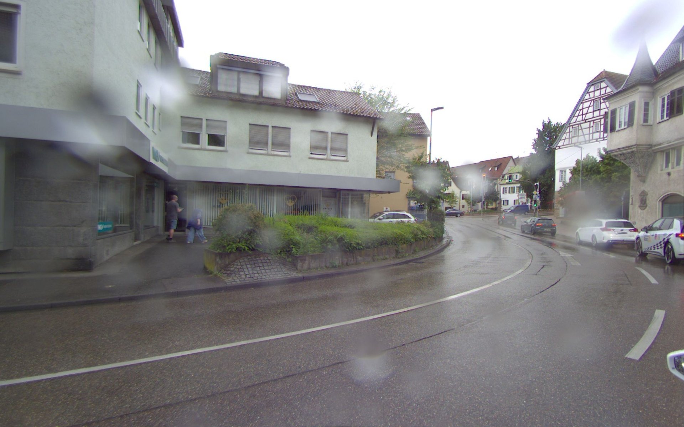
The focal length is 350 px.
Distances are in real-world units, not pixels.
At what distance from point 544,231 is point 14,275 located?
31.9 metres

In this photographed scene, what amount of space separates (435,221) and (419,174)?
9.88ft

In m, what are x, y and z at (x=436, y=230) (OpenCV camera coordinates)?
(4.63, 0.70, 17.72)

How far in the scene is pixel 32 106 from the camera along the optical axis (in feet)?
24.8

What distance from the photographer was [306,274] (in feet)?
30.9

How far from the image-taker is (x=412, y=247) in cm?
1473

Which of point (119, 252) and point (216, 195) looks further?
point (216, 195)

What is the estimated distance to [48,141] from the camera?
8.12 metres

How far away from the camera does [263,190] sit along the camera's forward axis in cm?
1868

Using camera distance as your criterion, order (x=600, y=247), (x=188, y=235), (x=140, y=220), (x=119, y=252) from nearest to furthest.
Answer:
(x=119, y=252)
(x=188, y=235)
(x=140, y=220)
(x=600, y=247)

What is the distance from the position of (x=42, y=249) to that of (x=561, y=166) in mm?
59164

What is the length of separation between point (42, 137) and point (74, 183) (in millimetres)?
1140

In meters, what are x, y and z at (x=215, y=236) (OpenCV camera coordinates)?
(-3.37, 0.51, 9.15)

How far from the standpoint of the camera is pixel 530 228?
30.1m

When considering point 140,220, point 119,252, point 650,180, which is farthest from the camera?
point 650,180

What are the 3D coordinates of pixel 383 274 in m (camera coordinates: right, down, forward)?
(1.43, 2.04, 12.82)

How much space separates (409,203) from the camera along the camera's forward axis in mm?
33563

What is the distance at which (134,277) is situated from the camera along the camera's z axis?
7.95 m

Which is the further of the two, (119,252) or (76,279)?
(119,252)

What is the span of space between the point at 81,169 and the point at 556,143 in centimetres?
5919

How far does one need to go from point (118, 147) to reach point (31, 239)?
9.09ft

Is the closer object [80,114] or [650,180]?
[80,114]

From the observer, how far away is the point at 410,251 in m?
14.3
